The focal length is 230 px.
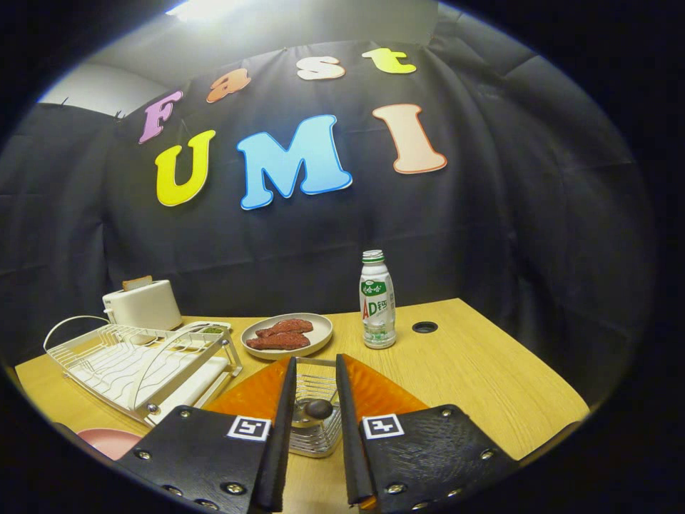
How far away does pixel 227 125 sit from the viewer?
0.630 metres

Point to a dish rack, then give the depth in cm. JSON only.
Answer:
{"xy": [141, 360], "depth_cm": 29.8}

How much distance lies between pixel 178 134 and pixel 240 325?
88.5 cm

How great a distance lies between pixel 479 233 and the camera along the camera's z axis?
0.593m

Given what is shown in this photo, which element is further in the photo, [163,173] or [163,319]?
[163,173]

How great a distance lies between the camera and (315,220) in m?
0.624

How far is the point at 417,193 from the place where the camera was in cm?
59.5

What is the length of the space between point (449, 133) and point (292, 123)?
1.620 feet

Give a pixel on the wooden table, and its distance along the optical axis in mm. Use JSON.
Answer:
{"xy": [484, 372], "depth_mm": 246}

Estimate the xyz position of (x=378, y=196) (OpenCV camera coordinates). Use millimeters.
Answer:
(98, -185, 603)

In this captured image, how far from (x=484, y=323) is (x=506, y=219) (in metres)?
0.407

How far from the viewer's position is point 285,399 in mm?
83

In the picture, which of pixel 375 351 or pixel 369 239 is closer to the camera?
pixel 375 351

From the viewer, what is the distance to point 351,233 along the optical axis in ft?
2.024

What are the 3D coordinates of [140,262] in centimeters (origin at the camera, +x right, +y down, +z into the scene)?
(-79.2, 1.4, 66.8)

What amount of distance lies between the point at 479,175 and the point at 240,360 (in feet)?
2.695

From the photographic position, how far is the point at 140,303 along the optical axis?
41.7cm

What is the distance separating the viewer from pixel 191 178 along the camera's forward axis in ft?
2.118

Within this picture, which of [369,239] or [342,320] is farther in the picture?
[369,239]

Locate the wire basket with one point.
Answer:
(312,417)
